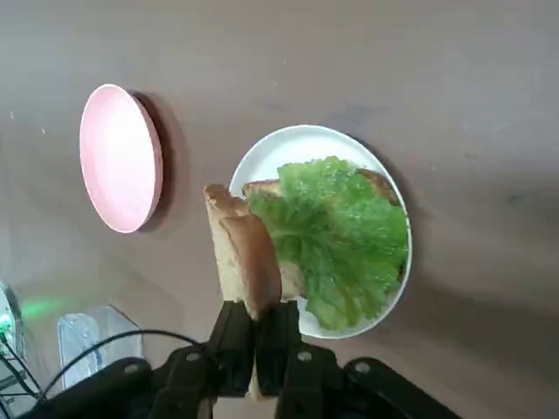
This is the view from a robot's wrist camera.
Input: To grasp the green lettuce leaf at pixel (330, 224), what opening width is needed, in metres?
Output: It's about 0.089 metres across.
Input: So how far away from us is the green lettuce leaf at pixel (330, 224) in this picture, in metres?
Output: 0.254 metres or so.
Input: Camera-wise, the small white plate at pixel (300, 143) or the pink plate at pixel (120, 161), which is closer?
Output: Closer: the small white plate
